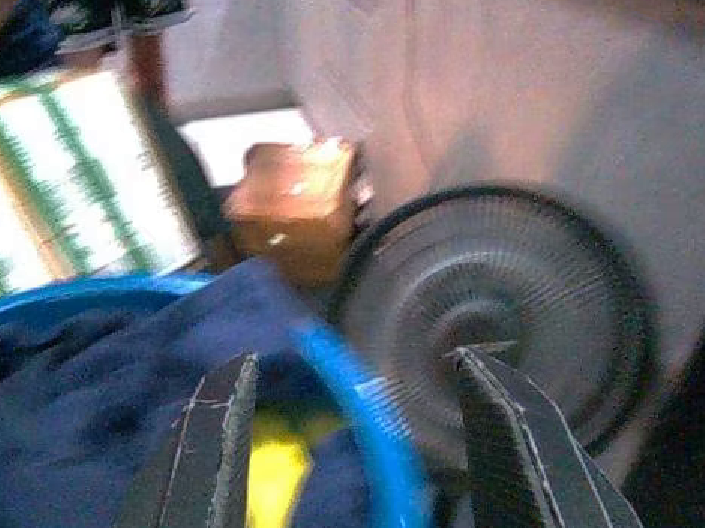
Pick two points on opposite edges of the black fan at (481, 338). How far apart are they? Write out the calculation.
Physical size ≈ 26.3 cm
Edge pixels: (392, 397), (617, 249)
Size in pixels = sqrt((617 - 392)^2 + (397 - 249)^2) = 269 px
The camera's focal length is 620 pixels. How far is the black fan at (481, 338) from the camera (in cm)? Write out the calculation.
Depth = focal length * physical size / size in pixels = 620 * 26.3 / 269 = 60.6 cm
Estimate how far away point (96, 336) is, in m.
0.36
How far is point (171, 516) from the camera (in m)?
0.07
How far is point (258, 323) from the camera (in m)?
0.32
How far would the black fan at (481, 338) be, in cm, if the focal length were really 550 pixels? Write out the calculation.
Depth = focal length * physical size / size in pixels = 550 * 26.3 / 269 = 53.8 cm
